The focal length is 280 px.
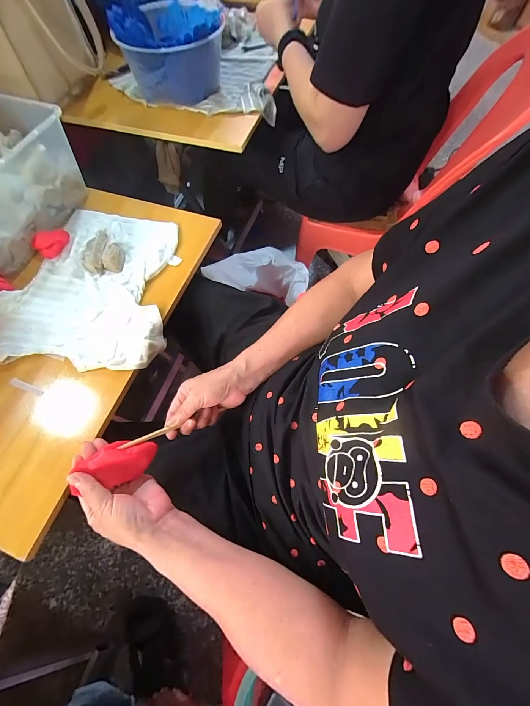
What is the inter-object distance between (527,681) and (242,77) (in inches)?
38.68

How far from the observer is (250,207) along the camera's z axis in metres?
1.077

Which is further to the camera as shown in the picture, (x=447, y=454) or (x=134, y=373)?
(x=134, y=373)

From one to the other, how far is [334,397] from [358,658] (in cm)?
21.4

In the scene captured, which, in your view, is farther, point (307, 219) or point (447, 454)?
point (307, 219)

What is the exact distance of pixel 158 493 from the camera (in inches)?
13.04

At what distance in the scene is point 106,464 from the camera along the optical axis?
0.318 m

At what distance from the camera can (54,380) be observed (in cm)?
41.2

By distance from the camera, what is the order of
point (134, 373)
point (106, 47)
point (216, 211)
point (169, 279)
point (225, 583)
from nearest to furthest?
point (225, 583) → point (134, 373) → point (169, 279) → point (106, 47) → point (216, 211)

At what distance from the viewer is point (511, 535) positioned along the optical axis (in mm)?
138

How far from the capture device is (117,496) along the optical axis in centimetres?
31.1

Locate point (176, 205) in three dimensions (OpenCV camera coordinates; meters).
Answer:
(-0.382, -0.627, 1.196)

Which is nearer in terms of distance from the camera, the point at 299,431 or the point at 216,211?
the point at 299,431

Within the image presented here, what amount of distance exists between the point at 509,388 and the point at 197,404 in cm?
31.3

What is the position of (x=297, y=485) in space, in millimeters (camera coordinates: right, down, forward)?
(35, 149, 310)

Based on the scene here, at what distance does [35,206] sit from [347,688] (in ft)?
2.480

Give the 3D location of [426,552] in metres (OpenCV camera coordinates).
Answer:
(0.093, 0.117, 0.165)

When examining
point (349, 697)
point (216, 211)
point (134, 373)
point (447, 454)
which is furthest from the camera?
point (216, 211)

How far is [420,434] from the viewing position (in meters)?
0.184

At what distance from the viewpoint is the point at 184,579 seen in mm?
275

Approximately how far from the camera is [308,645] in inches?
9.40

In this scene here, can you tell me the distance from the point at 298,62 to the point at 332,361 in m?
0.605

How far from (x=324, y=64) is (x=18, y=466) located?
0.801m
